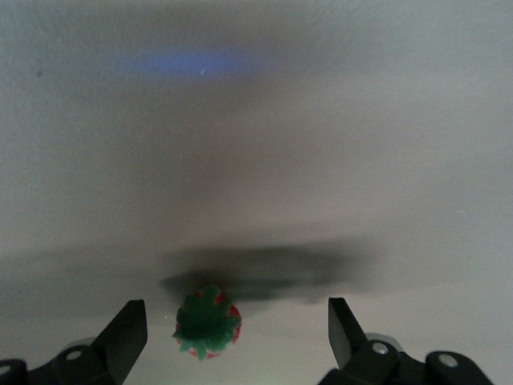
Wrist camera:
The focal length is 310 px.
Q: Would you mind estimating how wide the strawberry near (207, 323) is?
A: Around 1.2 in, I'd say.
